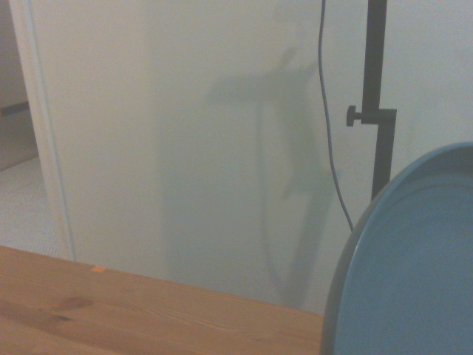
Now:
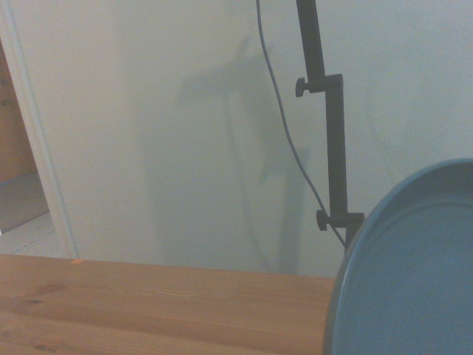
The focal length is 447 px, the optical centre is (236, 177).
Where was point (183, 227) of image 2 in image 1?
[192, 228]
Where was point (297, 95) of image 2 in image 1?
[348, 124]
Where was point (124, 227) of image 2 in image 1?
[127, 219]
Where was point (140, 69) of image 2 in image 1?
[168, 62]
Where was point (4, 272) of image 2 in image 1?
[17, 273]
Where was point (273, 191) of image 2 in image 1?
[294, 207]
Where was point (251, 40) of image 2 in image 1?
[297, 53]
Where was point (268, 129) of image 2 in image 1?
[300, 146]
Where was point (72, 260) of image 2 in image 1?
[92, 267]
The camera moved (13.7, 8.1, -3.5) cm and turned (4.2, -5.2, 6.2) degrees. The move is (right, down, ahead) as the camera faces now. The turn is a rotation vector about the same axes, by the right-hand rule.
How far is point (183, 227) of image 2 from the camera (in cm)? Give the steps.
Same point in image 1: (192, 228)
Lens distortion: small
Without the rotation = (192, 228) rotated by (-4.2, 5.2, -6.2) degrees = (240, 264)
Parallax in x = 240 - 183 = 57 px
Pixels from centre = 240 - 236 = 4 px
Depth = (focal length * move right - pixels from centre * move ahead) / parallax = (447 * 13.7 - 4 * (-3.5)) / 57 = (6123.9 - (-14)) / 57 = 6137.9 / 57 = 107.7 cm
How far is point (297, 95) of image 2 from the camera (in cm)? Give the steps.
Same point in image 1: (348, 124)
Lens distortion: small
Without the rotation = (348, 124) rotated by (-4.2, 5.2, -6.2) degrees = (386, 142)
Parallax in x = 386 - 297 = 89 px
Pixels from centre = 386 - 236 = 150 px
Depth = (focal length * move right - pixels from centre * move ahead) / parallax = (447 * 13.7 - 150 * (-3.5)) / 89 = (6123.9 - (-525)) / 89 = 6648.9 / 89 = 74.7 cm
